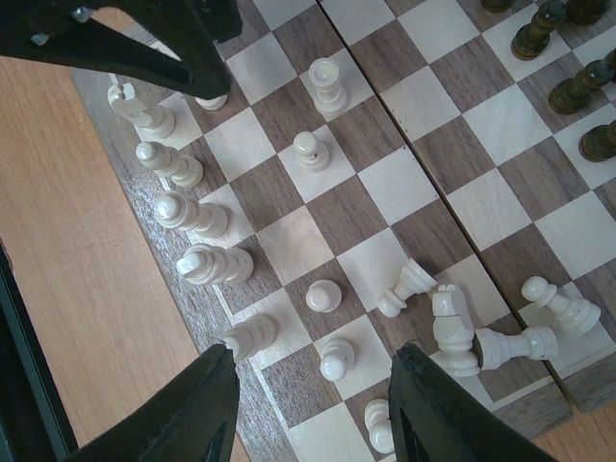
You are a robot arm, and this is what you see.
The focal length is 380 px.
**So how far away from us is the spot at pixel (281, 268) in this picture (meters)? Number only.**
0.189

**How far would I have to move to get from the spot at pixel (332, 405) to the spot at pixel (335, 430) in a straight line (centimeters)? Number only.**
1.2

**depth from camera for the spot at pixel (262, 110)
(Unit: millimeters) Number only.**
199

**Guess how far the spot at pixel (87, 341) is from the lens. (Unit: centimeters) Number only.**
22.8

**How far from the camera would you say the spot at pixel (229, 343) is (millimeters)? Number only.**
146

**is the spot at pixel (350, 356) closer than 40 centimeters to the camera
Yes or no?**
Yes

